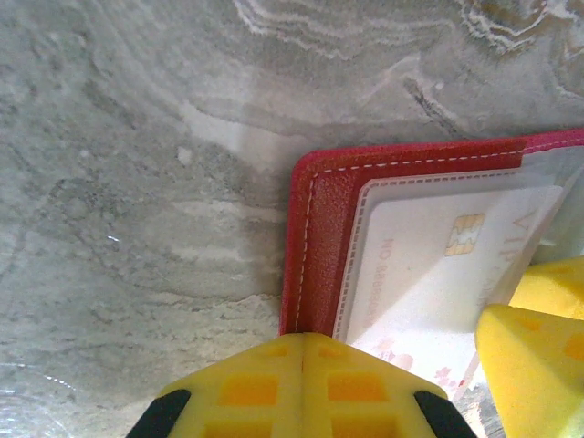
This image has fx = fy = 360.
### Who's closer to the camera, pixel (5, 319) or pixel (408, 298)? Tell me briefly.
From the camera's viewpoint, the closer of pixel (5, 319) and pixel (408, 298) is pixel (5, 319).

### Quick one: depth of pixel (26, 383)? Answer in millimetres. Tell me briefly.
Looking through the camera, pixel (26, 383) is about 70mm away.

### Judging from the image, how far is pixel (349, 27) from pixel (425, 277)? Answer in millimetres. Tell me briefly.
Pixel (349, 27) and pixel (425, 277) sit about 60mm from each other.

